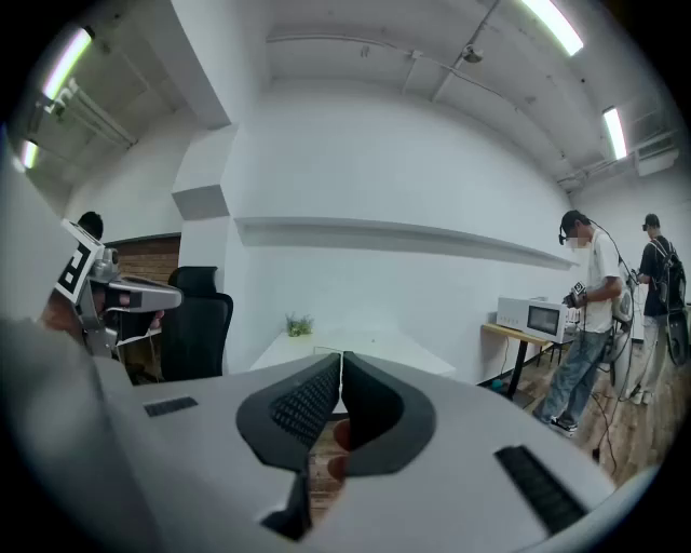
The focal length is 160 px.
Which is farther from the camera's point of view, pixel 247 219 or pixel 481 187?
pixel 481 187

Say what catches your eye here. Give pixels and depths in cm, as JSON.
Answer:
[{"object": "table", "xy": [357, 344], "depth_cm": 83.3}]

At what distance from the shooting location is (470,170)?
1.135m

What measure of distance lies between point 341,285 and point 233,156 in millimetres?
1131

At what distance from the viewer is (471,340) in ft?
3.933

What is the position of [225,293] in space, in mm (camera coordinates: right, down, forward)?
(-726, 121, 841)

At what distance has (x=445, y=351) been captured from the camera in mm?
1163

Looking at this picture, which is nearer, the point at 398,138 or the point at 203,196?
the point at 203,196

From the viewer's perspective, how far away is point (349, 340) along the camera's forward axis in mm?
880

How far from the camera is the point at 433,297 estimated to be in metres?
1.176

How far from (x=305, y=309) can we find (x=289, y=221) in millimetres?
594

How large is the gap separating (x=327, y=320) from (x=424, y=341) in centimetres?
77.2

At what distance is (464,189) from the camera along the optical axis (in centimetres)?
110.2

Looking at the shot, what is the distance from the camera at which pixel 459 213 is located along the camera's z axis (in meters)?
1.073

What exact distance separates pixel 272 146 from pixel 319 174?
1.437 ft

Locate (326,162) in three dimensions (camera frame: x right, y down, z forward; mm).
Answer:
(-135, -747, 975)

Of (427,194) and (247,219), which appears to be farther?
(427,194)

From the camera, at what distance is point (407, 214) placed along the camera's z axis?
101.6 centimetres
